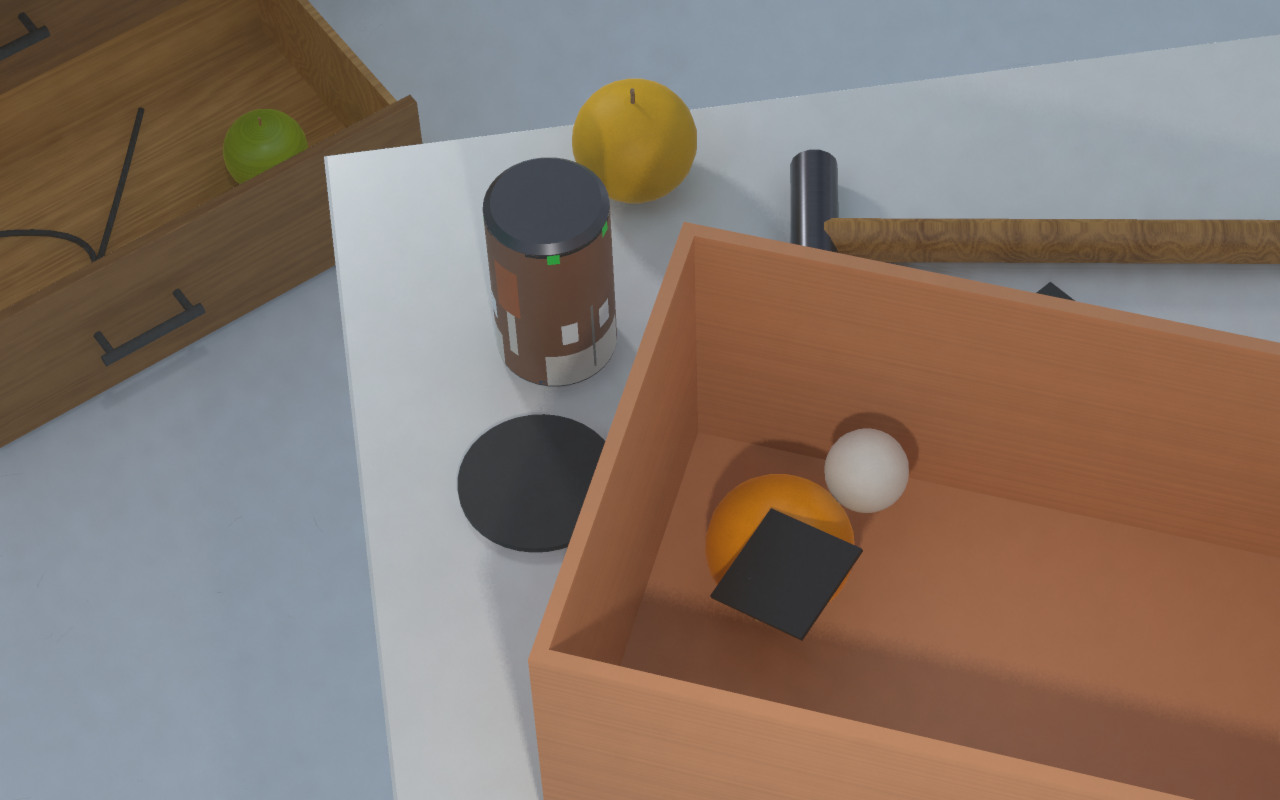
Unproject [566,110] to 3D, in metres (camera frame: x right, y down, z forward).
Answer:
(-0.073, -0.286, 2.936)

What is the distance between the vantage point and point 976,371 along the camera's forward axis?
1484 mm

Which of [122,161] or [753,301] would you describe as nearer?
[753,301]

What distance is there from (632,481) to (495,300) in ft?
0.619

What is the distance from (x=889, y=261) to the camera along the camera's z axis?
165.3 centimetres

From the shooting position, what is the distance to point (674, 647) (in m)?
1.517

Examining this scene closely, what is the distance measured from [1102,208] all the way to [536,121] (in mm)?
1309

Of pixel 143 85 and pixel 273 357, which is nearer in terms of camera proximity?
pixel 273 357

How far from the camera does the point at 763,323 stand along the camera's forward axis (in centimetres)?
150.2

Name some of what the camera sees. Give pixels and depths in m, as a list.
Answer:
- can (551,270): 1.533 m
- hammer (1014,234): 1.642 m

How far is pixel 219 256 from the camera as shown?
2706 millimetres

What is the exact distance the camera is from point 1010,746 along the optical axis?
1478mm

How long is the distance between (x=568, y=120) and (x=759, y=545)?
1.513m

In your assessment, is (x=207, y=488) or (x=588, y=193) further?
(x=207, y=488)

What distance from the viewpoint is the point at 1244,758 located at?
1470 millimetres

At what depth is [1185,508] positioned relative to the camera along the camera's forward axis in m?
1.527

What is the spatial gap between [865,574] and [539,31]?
154.7 cm

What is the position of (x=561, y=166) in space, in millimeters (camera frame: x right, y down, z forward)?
(-41, -122, 1552)
